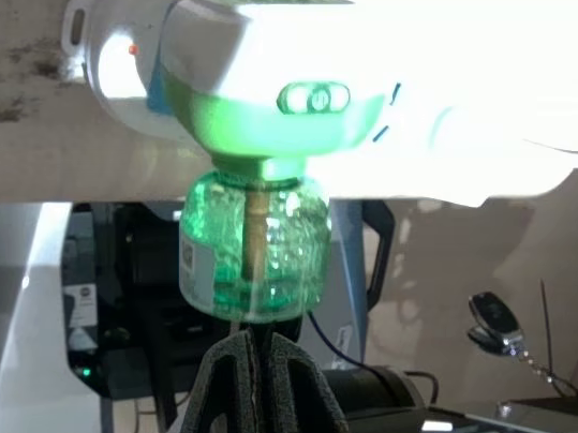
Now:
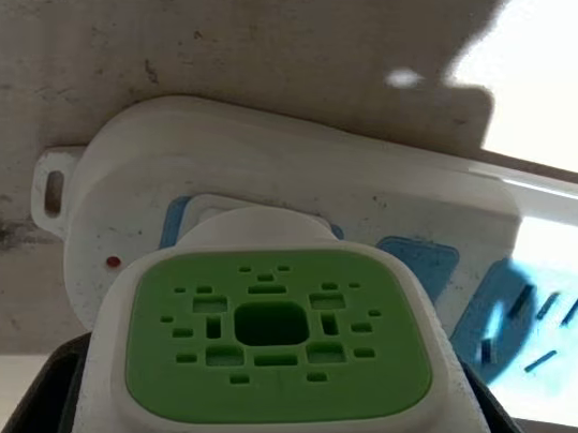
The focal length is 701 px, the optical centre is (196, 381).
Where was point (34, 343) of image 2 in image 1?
[73, 172]
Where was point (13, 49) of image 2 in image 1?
out of view
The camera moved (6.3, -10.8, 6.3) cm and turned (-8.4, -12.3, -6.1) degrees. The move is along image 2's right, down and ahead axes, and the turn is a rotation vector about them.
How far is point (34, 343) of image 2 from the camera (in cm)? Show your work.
In image 1: (73, 172)
Lens distortion: small
Without the rotation = (73, 172) rotated by (8.4, 12.3, 6.1) degrees = (252, 53)
Parallax in y = 53 - 343 = -290 px
Pixels from centre = 53 - 381 = -328 px
Depth = (focal length × move down - pixels from centre × move ahead) / parallax = (701 × (-10.8) - (-328) × 6.3) / (-290) = (-7570.8 - (-2066.4)) / (-290) = -5504.4 / (-290) = 19.0 cm
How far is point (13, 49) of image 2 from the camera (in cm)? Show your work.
In image 1: out of view, so can't triangulate
Depth ≈ 13.3 cm
